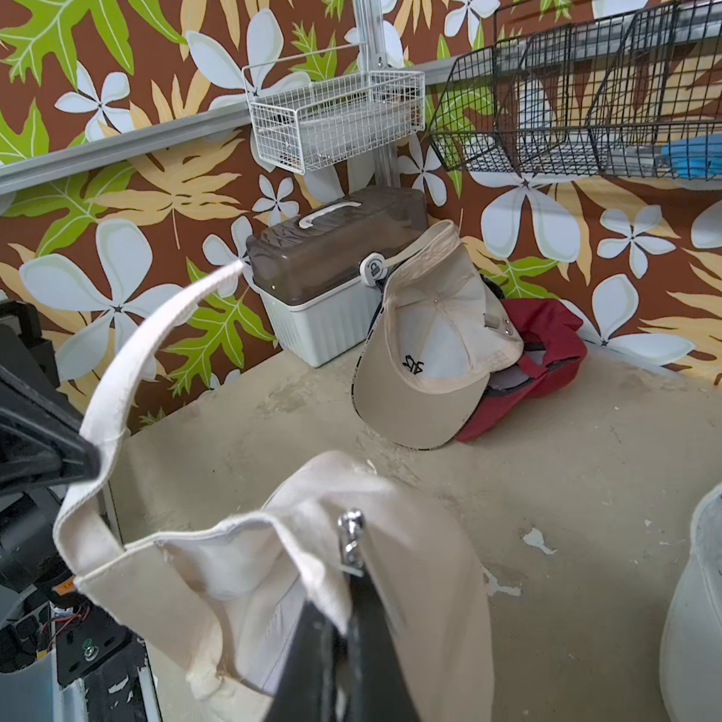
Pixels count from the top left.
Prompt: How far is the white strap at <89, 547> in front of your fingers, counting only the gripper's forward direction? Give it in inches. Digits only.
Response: 2

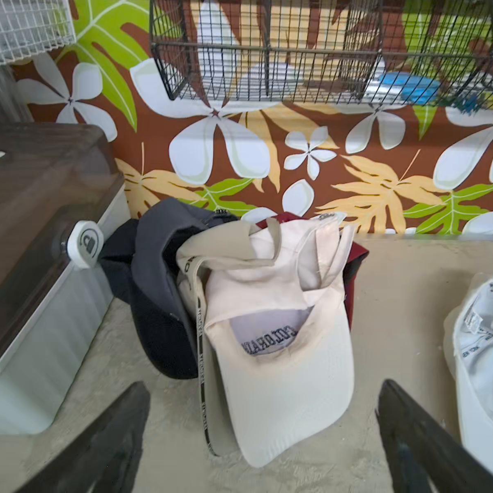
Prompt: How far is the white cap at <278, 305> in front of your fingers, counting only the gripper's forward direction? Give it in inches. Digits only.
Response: 7

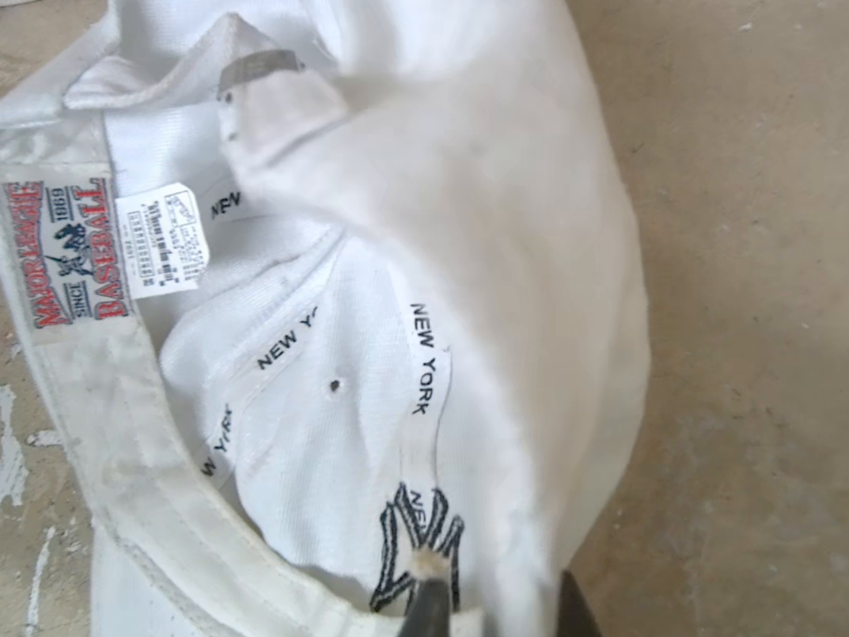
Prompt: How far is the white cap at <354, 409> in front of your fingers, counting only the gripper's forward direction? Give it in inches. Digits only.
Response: 3

